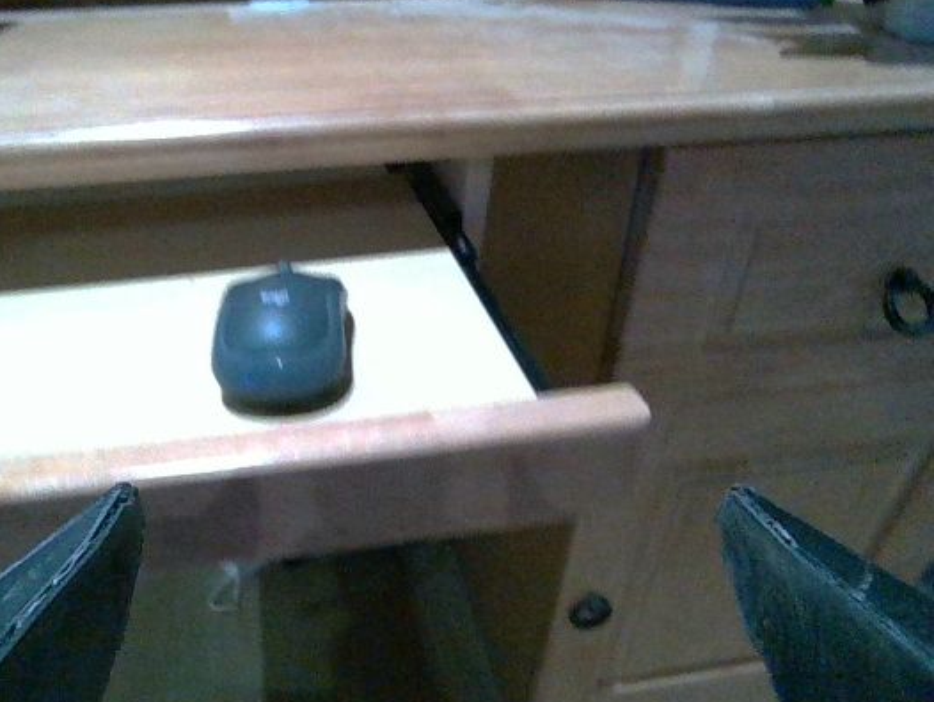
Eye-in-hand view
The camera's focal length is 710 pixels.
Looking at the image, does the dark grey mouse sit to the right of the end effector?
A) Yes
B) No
B
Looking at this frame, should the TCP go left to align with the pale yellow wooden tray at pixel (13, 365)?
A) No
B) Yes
B
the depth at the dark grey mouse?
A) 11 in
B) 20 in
A
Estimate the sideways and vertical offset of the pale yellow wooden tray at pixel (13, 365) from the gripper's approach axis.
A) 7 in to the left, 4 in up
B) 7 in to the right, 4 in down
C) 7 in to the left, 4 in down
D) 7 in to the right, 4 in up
C
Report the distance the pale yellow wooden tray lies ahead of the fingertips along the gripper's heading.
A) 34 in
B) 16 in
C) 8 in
C
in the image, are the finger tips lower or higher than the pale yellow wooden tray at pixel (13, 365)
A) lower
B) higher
A
